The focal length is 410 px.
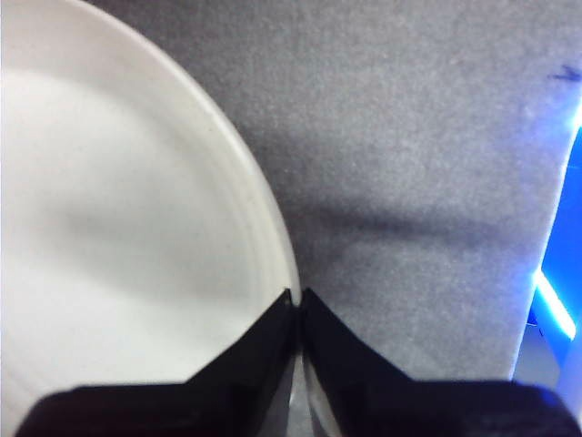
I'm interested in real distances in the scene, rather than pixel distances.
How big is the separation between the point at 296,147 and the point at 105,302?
105mm

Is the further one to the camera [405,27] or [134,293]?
[134,293]

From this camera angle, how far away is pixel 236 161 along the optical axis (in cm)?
14.0

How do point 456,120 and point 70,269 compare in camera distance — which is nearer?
point 456,120

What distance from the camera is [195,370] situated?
17.2 centimetres

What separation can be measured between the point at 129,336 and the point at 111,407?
13.6 cm

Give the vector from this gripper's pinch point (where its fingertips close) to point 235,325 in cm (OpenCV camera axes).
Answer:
(-2.5, 1.5, 3.0)

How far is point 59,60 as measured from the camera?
148mm

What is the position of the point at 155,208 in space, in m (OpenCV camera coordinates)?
(-0.056, -0.004, 0.162)

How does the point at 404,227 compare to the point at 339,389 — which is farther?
the point at 404,227

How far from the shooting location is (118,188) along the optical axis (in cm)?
16.4

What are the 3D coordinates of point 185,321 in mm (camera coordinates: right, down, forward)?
(-47, 42, 171)

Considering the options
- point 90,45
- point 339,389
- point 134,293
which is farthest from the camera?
point 134,293

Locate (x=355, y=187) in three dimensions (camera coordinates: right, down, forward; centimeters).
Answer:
(2.2, -1.2, 15.9)

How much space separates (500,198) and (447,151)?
25mm

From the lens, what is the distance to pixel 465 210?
152 millimetres

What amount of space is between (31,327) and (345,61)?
0.578 ft

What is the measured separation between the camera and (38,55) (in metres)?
0.149

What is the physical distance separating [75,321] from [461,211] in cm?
16.8

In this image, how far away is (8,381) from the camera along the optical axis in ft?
0.626

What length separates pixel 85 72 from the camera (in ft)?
0.485

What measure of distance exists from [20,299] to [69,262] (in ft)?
0.104

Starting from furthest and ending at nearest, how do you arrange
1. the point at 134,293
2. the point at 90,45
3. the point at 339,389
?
the point at 134,293
the point at 90,45
the point at 339,389

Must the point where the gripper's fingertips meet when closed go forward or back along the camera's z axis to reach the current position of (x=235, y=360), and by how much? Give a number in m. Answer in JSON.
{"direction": "back", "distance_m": 0.045}

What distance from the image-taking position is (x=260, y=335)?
3.87 inches

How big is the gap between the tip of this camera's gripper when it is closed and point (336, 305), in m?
0.043

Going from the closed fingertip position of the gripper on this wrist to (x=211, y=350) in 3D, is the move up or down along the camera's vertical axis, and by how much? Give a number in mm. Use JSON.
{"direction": "down", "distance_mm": 26}
